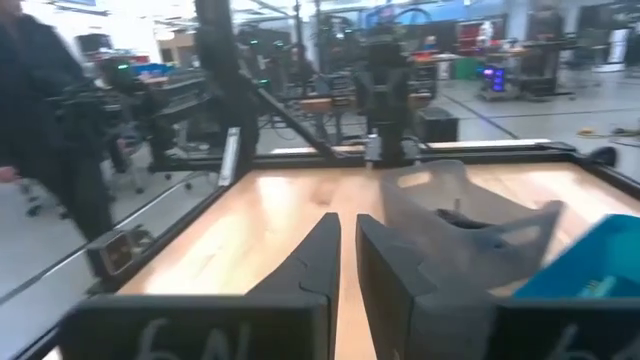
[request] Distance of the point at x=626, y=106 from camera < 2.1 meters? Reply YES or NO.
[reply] NO
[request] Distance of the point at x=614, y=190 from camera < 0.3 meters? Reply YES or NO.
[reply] NO
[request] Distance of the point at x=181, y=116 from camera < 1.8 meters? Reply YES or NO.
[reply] YES
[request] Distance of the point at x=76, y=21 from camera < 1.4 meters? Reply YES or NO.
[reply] NO
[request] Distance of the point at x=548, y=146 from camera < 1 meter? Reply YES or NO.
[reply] YES
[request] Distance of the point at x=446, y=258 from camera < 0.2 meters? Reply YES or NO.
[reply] NO
